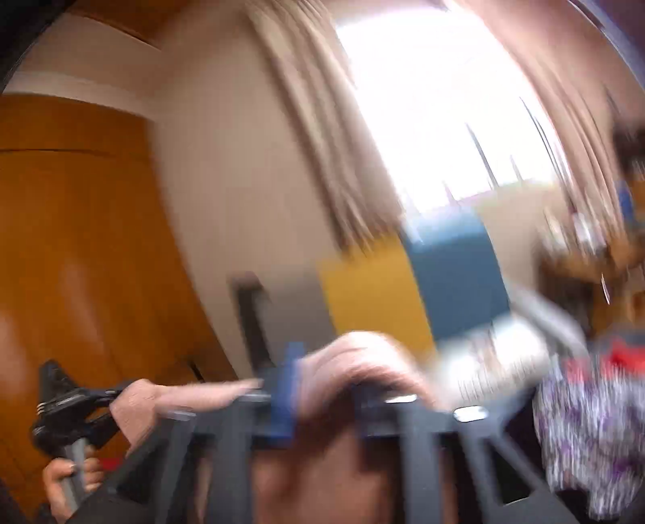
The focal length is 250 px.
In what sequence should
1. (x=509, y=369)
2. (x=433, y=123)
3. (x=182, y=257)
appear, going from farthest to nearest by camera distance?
(x=182, y=257) > (x=433, y=123) > (x=509, y=369)

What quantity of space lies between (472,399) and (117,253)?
165.3 centimetres

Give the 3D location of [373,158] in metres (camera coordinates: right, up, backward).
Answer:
(0.241, 0.567, -1.034)

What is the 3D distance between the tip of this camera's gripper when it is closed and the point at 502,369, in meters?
0.727

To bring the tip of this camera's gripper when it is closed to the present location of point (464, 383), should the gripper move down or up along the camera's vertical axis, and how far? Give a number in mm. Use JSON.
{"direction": "down", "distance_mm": 268}

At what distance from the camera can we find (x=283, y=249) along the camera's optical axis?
128.9cm

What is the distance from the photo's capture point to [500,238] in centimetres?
99.0

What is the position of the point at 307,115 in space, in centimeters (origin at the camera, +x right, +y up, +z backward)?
(-7.1, 82.8, -104.4)

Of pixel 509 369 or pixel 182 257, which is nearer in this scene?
pixel 509 369

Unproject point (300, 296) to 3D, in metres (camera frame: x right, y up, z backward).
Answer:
(-0.099, -0.072, -1.140)

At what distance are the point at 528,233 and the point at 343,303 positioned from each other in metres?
1.032

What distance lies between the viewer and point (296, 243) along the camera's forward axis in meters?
1.261

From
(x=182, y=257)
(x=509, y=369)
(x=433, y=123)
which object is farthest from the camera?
(x=182, y=257)

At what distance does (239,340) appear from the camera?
1471mm

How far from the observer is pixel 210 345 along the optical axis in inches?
55.37

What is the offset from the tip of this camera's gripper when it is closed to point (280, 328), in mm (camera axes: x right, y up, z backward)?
(-200, -194, -1063)

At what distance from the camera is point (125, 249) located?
1.066 m

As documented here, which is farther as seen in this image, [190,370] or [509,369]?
[190,370]

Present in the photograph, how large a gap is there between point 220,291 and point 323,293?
73.6 cm

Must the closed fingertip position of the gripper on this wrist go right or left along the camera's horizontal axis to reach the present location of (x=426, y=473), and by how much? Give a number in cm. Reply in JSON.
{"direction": "right", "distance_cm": 2.4}

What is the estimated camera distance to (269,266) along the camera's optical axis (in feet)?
4.383

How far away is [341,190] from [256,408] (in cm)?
114.3

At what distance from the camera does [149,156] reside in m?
1.287

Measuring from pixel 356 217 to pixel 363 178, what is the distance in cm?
19.1

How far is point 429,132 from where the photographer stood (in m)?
1.015

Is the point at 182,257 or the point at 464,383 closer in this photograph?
the point at 464,383

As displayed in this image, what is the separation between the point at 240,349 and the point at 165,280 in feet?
2.093
